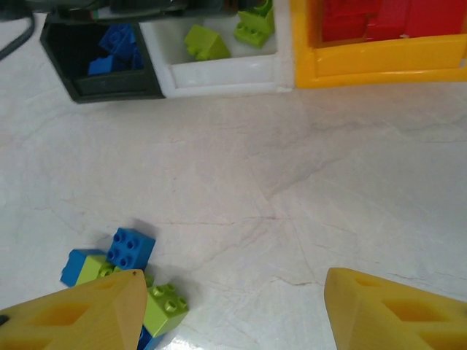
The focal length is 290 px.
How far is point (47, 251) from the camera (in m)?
0.316
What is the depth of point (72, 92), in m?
0.303
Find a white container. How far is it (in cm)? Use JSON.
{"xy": [257, 71], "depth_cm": 22.3}
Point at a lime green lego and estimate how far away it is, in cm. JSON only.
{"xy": [205, 43], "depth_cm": 25.6}
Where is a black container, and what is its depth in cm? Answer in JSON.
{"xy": [70, 45], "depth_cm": 29.5}
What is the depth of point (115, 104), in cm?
32.9
